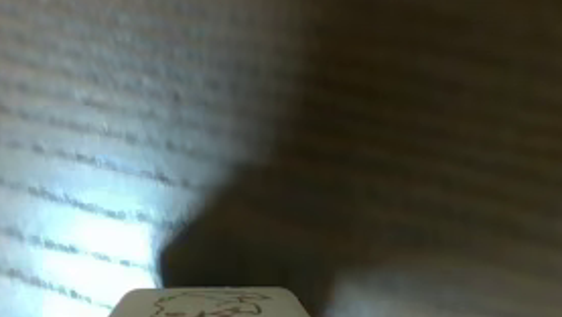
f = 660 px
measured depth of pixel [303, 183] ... 12 centimeters
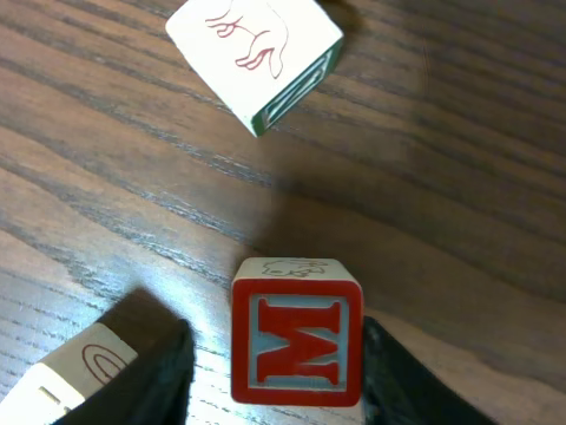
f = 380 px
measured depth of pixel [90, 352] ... 10 centimeters
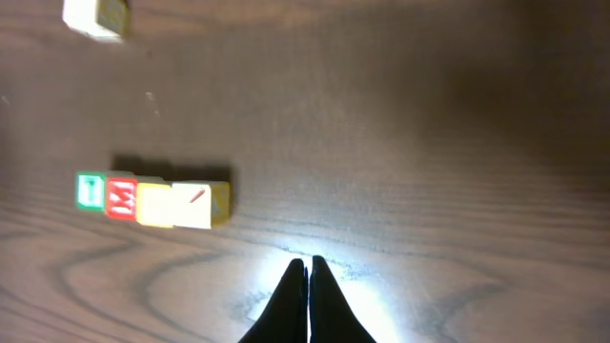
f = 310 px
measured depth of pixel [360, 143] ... 22 centimeters
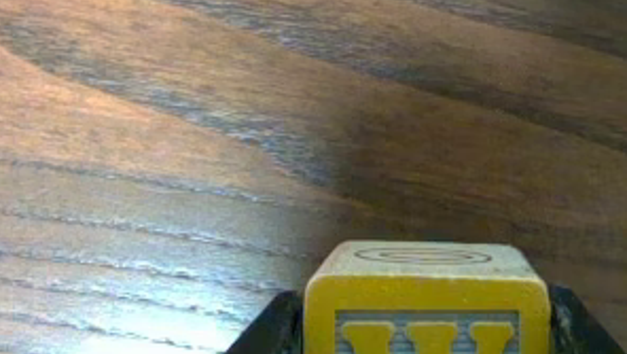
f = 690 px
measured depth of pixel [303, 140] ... 12 centimeters
